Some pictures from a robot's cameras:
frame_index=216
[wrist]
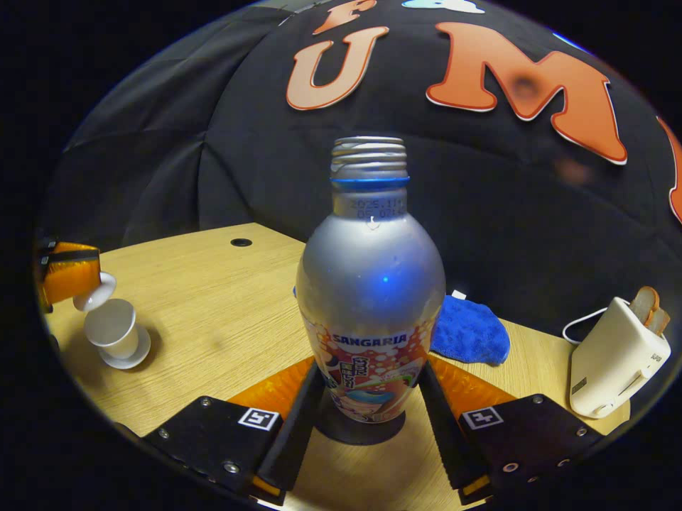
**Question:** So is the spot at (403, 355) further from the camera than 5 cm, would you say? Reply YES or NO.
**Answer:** YES.

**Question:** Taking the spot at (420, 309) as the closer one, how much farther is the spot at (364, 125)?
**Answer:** by 25.9 cm

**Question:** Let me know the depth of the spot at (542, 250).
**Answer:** Somewhere near 22.0 cm.

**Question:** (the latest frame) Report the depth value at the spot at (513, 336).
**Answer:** 24.1 cm, roughly.

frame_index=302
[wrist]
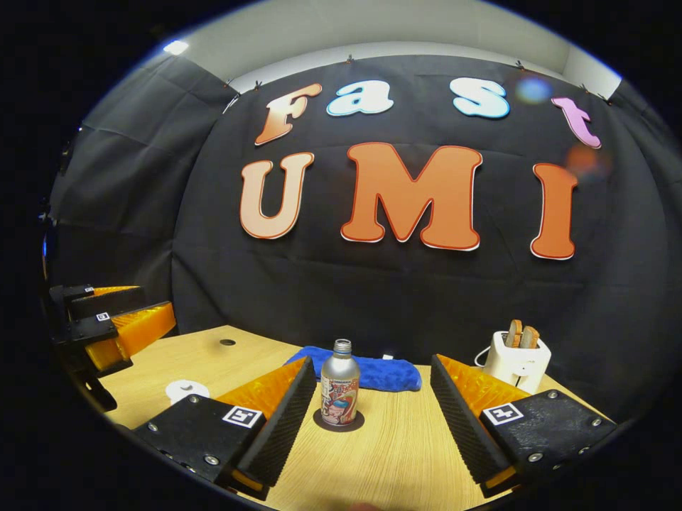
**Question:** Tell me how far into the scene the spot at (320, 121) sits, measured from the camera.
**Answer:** 59.6 cm from the camera.

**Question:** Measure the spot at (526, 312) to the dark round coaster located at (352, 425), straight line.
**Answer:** It comes to 44.5 cm.

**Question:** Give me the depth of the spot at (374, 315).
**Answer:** The spot at (374, 315) sits about 51.2 cm away.

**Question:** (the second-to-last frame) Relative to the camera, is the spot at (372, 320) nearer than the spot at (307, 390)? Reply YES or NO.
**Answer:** YES.

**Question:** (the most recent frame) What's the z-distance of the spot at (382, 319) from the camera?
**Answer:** Close to 50.5 cm.

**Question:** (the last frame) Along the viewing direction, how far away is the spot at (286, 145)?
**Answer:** 63.0 cm or so.

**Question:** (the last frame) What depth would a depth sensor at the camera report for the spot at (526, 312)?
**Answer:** 36.8 cm or so.

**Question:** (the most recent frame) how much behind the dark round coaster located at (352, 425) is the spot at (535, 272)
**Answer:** Something like 10.8 cm.

